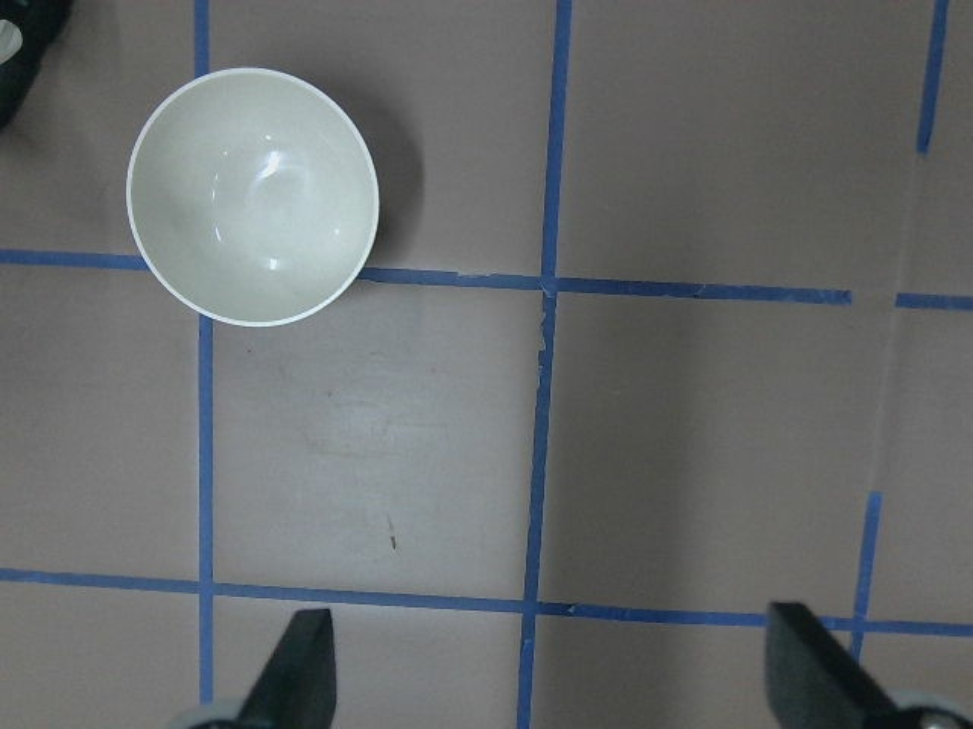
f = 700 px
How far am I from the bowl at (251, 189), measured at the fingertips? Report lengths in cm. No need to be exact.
41
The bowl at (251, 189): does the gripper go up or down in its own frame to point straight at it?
up
